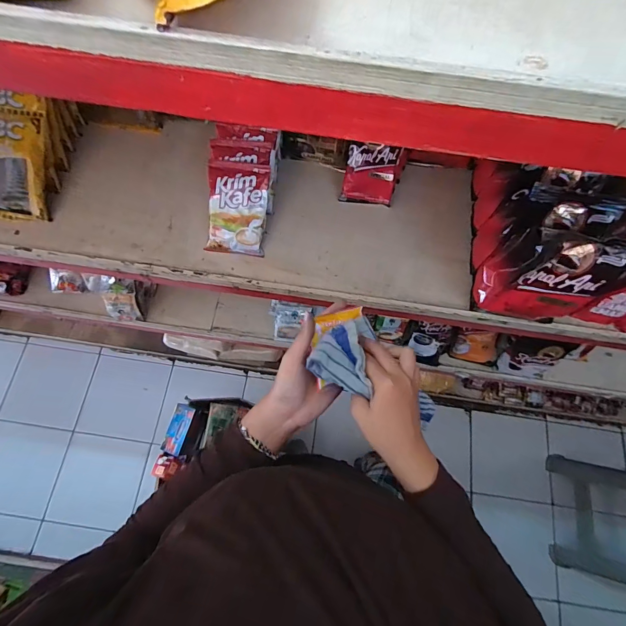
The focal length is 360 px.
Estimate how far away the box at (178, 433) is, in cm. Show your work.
Opposite edges: (187, 403), (169, 455)
True size ~ 15.1 cm
Apparent size = sqrt((187 - 169)**2 + (455 - 403)**2) = 55 px
Depth = focal length * true size / apparent size = 360 * 15.1 / 55 = 98.8 cm
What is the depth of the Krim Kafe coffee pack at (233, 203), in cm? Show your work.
Opposite edges: (237, 163), (237, 253)
True size ~ 15.3 cm
Apparent size = 253 - 163 = 90 px
Depth = focal length * true size / apparent size = 360 * 15.3 / 90 = 61.2 cm
